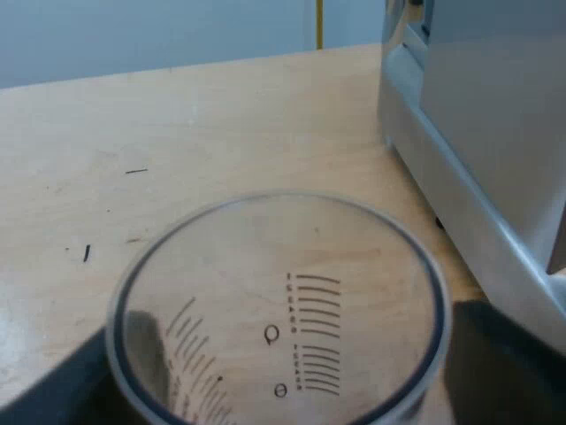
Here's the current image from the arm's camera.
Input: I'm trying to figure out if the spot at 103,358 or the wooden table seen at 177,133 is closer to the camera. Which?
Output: The spot at 103,358.
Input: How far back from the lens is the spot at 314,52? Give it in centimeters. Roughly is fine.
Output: 42 centimeters.
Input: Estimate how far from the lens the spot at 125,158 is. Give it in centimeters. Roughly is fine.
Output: 32 centimeters.
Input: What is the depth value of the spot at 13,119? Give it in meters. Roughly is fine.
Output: 0.37 meters.
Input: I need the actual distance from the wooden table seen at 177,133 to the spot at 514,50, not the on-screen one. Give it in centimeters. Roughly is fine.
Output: 22 centimeters.
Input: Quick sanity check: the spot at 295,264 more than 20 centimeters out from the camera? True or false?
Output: False.
